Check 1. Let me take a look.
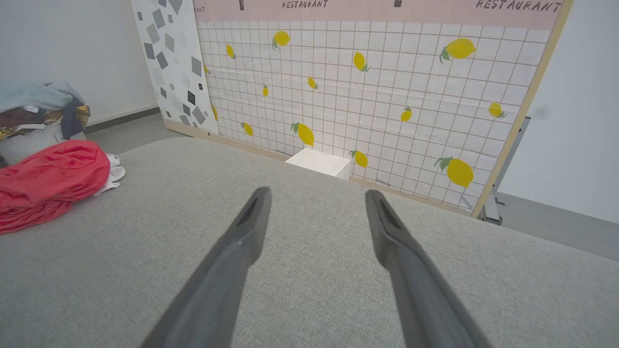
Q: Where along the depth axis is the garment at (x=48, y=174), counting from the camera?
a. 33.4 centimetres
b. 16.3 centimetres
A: a
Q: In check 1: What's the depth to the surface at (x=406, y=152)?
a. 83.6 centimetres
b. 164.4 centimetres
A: a
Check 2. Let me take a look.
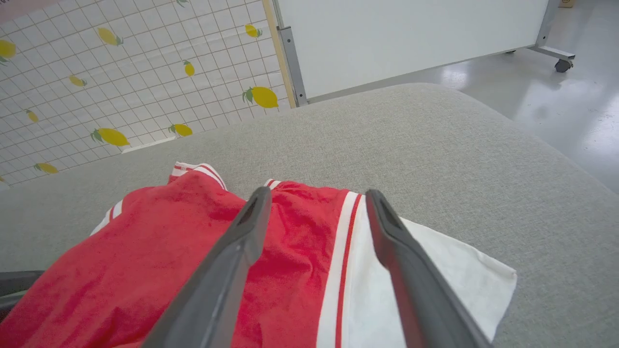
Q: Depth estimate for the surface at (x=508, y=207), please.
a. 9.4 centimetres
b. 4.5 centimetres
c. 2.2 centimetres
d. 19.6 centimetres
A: d
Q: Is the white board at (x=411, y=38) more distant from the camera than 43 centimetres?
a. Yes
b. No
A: a
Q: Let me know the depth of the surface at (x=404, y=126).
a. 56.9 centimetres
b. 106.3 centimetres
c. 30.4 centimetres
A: c
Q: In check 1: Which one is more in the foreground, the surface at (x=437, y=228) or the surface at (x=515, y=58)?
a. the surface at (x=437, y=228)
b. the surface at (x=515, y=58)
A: a
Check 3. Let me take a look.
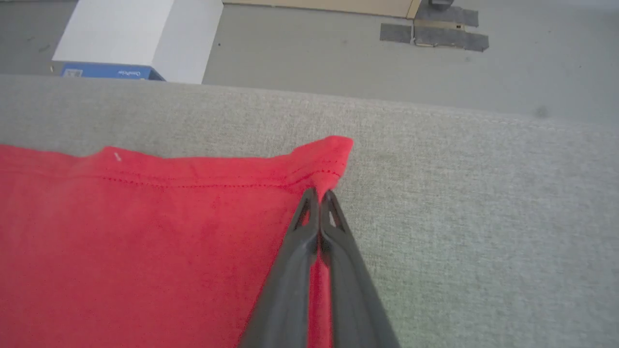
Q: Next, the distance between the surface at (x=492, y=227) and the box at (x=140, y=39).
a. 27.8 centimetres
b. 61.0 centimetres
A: b
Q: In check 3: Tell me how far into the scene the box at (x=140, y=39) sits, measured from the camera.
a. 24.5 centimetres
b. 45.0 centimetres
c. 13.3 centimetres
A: b
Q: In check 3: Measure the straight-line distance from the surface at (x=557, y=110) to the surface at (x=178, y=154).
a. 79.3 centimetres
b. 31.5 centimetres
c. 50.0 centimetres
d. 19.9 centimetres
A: a
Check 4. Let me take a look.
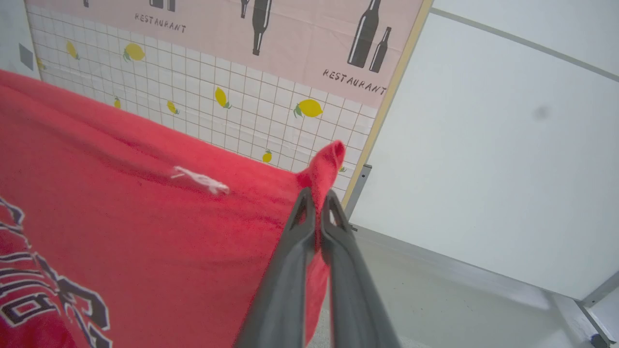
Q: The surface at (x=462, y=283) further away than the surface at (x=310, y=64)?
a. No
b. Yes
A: b
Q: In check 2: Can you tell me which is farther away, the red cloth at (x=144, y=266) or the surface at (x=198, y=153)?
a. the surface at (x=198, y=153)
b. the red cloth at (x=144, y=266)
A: a
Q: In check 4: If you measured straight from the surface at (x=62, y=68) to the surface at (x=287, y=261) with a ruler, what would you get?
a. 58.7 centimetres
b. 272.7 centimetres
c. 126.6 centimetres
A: c
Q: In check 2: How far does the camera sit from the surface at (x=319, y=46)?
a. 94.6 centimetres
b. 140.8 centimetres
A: a
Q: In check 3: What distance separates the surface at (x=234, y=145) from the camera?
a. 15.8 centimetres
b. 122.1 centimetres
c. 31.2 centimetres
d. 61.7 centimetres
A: a
